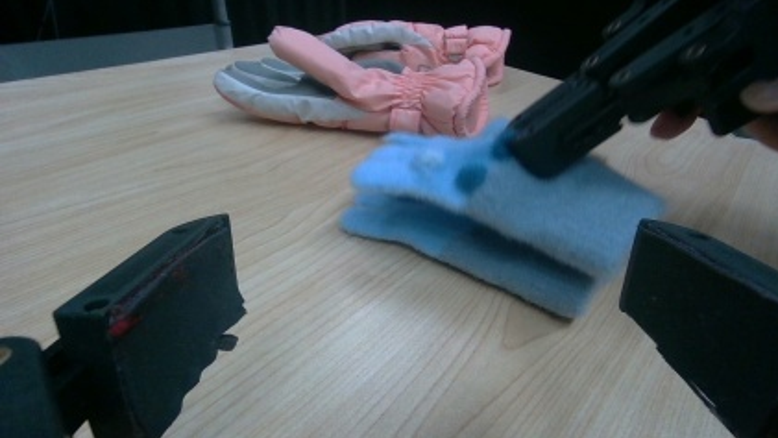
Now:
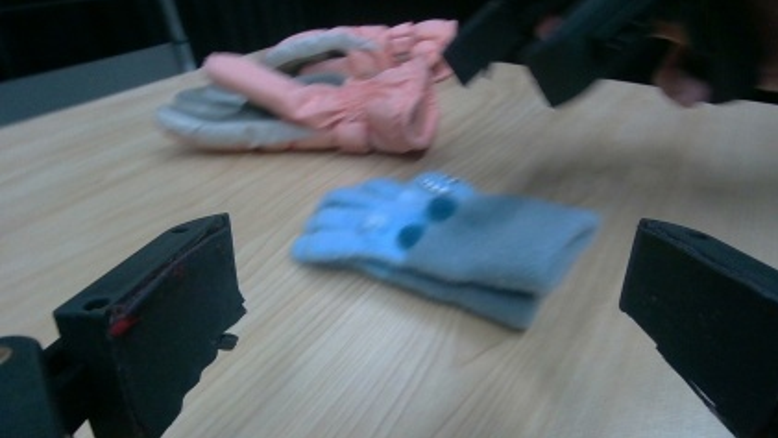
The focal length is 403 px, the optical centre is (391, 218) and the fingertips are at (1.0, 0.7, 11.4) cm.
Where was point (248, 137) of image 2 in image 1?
[303, 110]
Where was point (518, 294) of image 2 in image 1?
[576, 275]
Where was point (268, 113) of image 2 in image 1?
[325, 90]
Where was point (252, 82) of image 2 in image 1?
[313, 57]
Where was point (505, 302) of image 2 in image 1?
[559, 286]
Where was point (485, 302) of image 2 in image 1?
[537, 286]
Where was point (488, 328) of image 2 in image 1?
[538, 316]
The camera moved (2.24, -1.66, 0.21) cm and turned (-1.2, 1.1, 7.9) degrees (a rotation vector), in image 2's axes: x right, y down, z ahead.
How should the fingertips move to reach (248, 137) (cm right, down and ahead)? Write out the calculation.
In image 1: (303, 110)
Lens distortion: small
With the camera's turn undone = (303, 110) rotated by (1.2, -1.1, -7.9) degrees = (280, 114)
Shift in x = 280 − 248 = 32 px
Pixels from centre = 280 − 391 = -111 px
Depth = (focal length × move right − pixels from centre × move ahead) ÷ shift = (403 × 2.24 − (-111) × 0.21) ÷ 32 = (902.72 − (-23.31)) ÷ 32 = 926.03 ÷ 32 = 28.9 cm
Right of the camera = (x − centre x) × depth ÷ focal length = (248 − 391) × 28.9 ÷ 403 = -10.3 cm
Down from the camera = (y − centre y) × depth ÷ focal length = (137 − 218) × 28.9 ÷ 403 = -5.8 cm
Offset = (right, down, depth) − fingertips = (-10.3, -5.8, 28.9) − (1.0, 0.7, 11.4) = (-11.3, -6.5, 17.5) cm
Between the fingers? no
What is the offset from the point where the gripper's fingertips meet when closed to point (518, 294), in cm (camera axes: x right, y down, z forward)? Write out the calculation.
In image 1: (576, 275)
Lens distortion: small
With the camera's turn undone = (576, 275) rotated by (1.2, -1.1, -7.9) degrees = (572, 241)
Shift in x = 572 − 518 = 54 px
Pixels from centre = 572 − 391 = 181 px
Depth = (focal length × move right − pixels from centre × move ahead) ÷ shift = (403 × 2.24 − 181 × 0.21) ÷ 54 = (902.72 − 38.01) ÷ 54 = 864.71 ÷ 54 = 16.0 cm
Right of the camera = (x − centre x) × depth ÷ focal length = (518 − 391) × 16.0 ÷ 403 = 5.0 cm
Down from the camera = (y − centre y) × depth ÷ focal length = (294 − 218) × 16.0 ÷ 403 = 3.0 cm
Offset = (right, down, depth) − fingertips = (5.0, 3.0, 16.0) − (1.0, 0.7, 11.4) = (4.0, 2.3, 4.6) cm
Between the fingers? no
